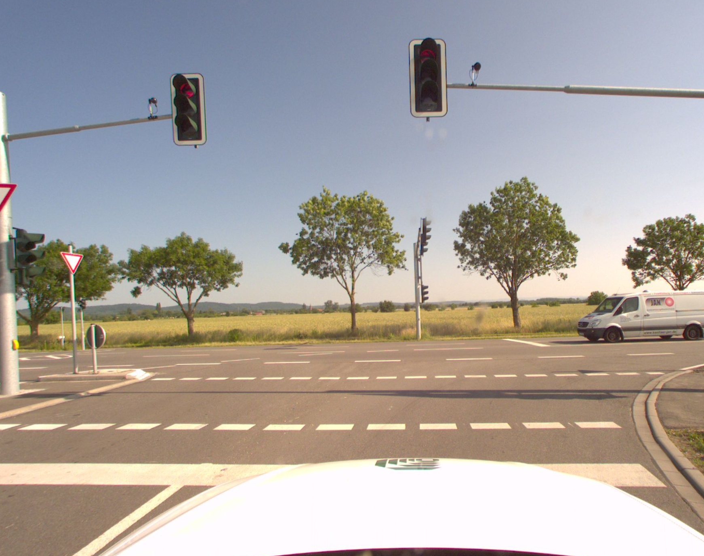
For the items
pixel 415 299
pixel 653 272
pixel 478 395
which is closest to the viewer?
pixel 478 395

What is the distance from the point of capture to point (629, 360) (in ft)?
33.6

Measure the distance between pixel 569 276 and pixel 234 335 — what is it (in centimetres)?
2892

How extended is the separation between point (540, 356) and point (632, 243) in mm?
27803

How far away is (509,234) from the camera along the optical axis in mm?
34802

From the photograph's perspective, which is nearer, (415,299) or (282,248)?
(415,299)

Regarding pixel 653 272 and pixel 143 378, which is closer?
pixel 143 378

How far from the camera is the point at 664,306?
1595 cm

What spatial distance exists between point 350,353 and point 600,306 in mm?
12618

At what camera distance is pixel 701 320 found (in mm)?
15652

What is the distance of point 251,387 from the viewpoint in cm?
849

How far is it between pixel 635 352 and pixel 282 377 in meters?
11.5

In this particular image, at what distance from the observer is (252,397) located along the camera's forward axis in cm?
746

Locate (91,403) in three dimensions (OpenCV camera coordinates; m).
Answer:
(-4.58, 2.24, 7.48)

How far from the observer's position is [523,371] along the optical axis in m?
9.12

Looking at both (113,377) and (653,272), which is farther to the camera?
(653,272)

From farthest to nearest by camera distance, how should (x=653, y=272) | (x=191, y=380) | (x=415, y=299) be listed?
(x=653, y=272) > (x=415, y=299) > (x=191, y=380)

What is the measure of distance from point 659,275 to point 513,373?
35150mm

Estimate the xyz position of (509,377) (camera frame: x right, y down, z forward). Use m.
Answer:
(3.57, 2.20, 8.30)

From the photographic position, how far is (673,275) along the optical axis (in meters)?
32.1

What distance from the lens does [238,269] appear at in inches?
1528

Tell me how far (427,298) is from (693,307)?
13.7m

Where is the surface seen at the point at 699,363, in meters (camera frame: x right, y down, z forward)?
(9.13, 2.17, 9.07)
